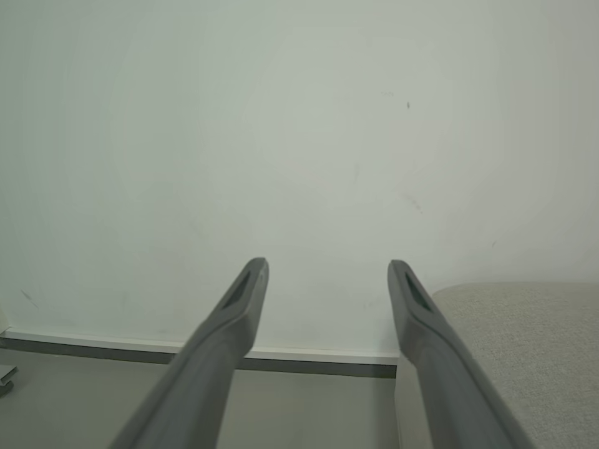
| point column 532, row 55 camera depth | 43.5 centimeters |
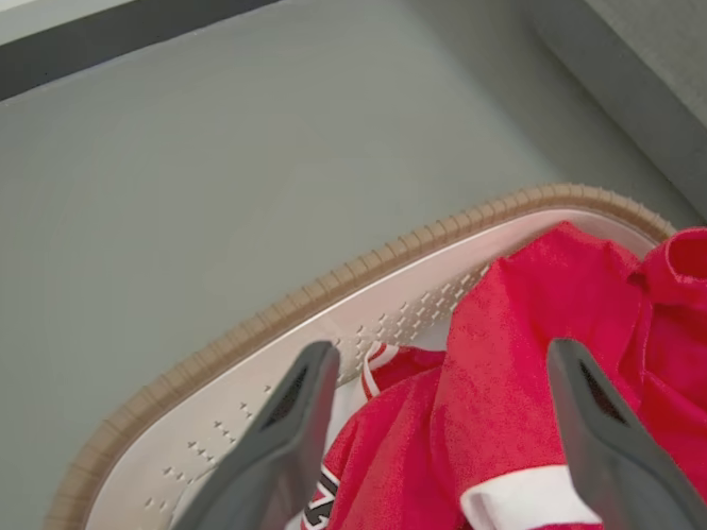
| point column 700, row 189 camera depth | 37.1 centimeters |
